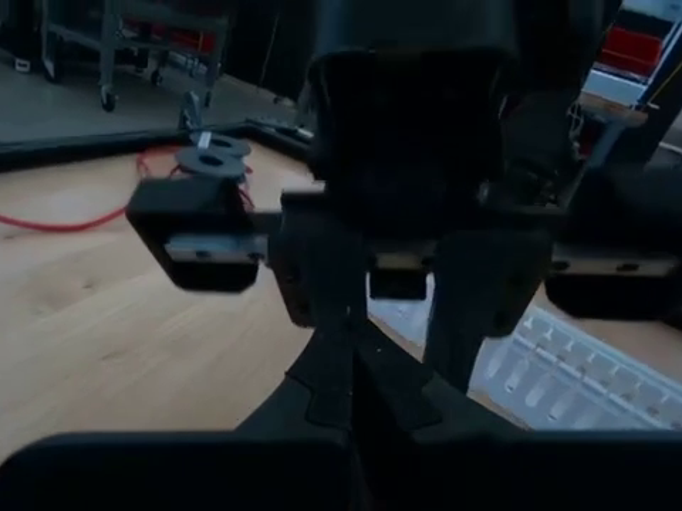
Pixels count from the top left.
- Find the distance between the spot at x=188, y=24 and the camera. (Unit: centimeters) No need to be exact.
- 333 centimeters
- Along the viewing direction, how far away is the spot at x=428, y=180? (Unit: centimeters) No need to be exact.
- 13 centimeters
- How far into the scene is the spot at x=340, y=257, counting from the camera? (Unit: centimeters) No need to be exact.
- 13 centimeters
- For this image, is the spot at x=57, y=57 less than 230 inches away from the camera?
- Yep
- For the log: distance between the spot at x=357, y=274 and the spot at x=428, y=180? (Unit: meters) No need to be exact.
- 0.03 meters
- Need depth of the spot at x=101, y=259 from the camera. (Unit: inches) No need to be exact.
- 12 inches
